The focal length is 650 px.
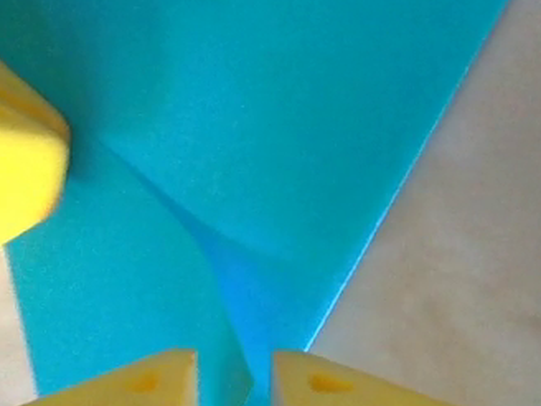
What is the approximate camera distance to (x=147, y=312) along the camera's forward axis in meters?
0.121

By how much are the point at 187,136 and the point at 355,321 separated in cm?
4.0

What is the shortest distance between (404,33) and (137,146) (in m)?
0.051

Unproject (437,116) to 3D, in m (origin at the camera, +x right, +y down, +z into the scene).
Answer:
(0.023, -0.012, 0.090)

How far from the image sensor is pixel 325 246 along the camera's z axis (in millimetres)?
103

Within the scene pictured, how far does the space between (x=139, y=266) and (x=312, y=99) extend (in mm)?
46

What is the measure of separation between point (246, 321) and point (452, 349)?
33 mm

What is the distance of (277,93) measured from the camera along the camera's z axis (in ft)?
0.327

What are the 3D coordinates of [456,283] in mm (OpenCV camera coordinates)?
(26, 11, 95)

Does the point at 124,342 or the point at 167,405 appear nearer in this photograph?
the point at 167,405

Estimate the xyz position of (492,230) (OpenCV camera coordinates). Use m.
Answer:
(0.030, 0.004, 0.091)

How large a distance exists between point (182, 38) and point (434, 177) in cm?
4.6

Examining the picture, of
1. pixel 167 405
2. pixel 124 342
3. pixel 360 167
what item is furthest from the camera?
pixel 124 342

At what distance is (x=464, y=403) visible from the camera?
3.91 inches

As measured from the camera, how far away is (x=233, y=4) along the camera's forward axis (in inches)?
3.91

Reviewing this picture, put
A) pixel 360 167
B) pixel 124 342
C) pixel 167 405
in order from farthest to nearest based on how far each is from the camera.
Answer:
pixel 124 342 → pixel 360 167 → pixel 167 405

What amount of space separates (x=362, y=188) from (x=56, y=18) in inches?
2.53

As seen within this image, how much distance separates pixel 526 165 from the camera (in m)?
0.087

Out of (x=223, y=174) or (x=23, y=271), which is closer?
(x=223, y=174)

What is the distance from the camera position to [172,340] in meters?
0.120

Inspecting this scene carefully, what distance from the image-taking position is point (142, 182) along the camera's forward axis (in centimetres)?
11.5

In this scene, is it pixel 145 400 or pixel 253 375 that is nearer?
pixel 145 400

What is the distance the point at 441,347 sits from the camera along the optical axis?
0.099 metres
